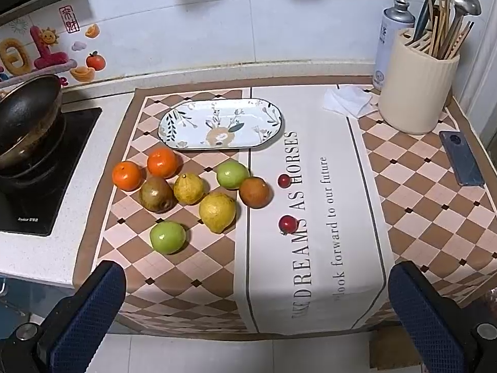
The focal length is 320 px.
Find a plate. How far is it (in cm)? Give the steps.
Location: (212, 123)
Edge pixels: (159, 125), (281, 123)
Size in pixels = √((281 - 159)² + (125 - 123)²) = 122 px
Actual size ≈ 28.3 cm
Depth = focal length × actual size / size in pixels = 320 × 28.3 / 122 = 74.2 cm
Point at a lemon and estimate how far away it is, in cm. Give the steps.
Location: (217, 209)
Edge pixels: (204, 223), (231, 197)
Size in pixels = √((231 - 204)² + (223 - 197)²) = 37 px
Actual size ≈ 6.5 cm
Depth = focal length × actual size / size in pixels = 320 × 6.5 / 37 = 56.2 cm
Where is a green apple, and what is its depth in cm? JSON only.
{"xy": [166, 234], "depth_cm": 51.1}
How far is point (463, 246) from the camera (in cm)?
49.1
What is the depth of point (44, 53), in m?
0.73
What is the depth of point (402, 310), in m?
0.10
